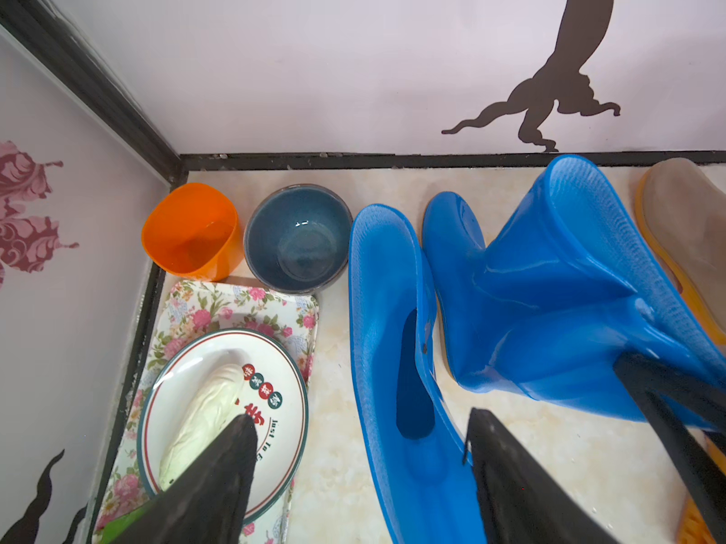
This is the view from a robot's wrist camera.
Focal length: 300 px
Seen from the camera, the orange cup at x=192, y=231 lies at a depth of 0.422 m.
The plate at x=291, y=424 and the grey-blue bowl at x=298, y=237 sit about 0.223 m from each other.
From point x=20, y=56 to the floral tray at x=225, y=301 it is 0.316 m.
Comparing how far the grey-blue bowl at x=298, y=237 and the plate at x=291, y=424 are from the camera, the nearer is the plate.
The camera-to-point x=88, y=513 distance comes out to 0.391 m.
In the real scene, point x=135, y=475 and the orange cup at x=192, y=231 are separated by 0.283 m, point to point.
